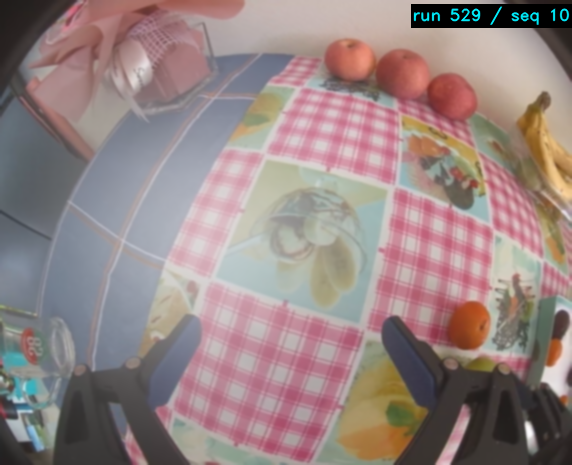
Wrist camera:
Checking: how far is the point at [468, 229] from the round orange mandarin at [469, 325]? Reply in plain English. Roughly 9.7 cm.
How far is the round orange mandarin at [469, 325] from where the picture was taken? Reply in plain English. I'd say 11.2 cm.
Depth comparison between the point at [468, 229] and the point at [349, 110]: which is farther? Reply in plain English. The point at [349, 110], I'd say.
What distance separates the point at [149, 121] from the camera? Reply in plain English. It's about 24.1 cm away.
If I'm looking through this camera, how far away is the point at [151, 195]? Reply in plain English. Around 19.5 cm.
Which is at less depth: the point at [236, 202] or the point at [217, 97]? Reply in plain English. The point at [236, 202], it seems.
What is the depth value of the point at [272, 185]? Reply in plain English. It's roughly 18.5 cm from the lens.
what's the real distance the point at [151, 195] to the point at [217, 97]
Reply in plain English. roughly 16.8 cm
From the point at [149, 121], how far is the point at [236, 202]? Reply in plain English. Somewhere around 23.9 cm.
